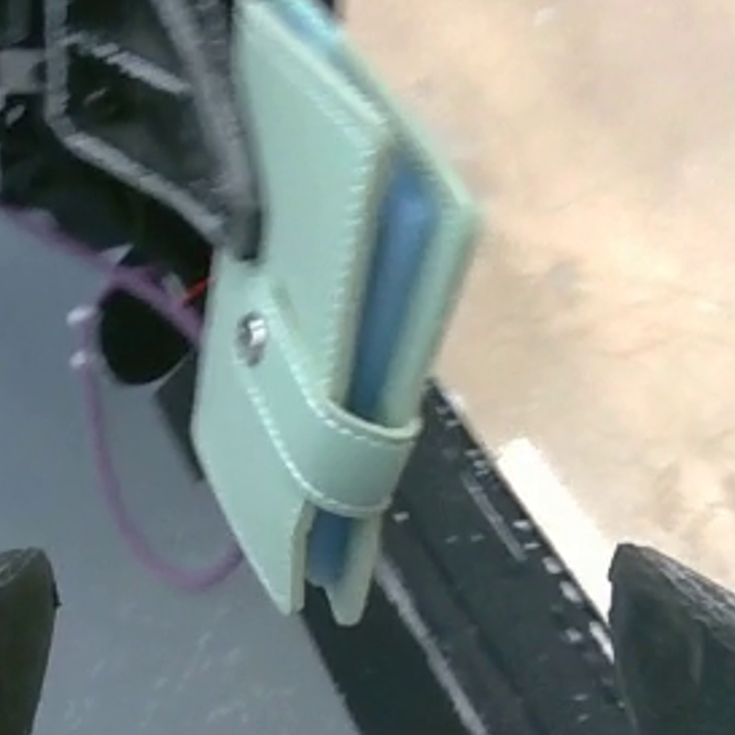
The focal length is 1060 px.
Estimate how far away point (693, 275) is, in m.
0.409
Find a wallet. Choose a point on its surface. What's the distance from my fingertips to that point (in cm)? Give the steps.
Where the fingertips would meet: pixel (323, 572), depth: about 14.9 cm
Wallet: pixel (327, 327), depth: about 17.7 cm
Forward = object depth - fingertip depth = 17.7 - 14.9 = 2.8 cm
Right of the fingertips: about 0.0 cm
Down from the fingertips: about -3.7 cm
Straight-line distance = sqrt(forward^2 + right^2 + down^2) = sqrt(2.8^2 + 0.0^2 + (-3.7)^2) = 4.6 cm
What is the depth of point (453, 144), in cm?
49.7
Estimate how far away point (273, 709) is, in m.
0.472
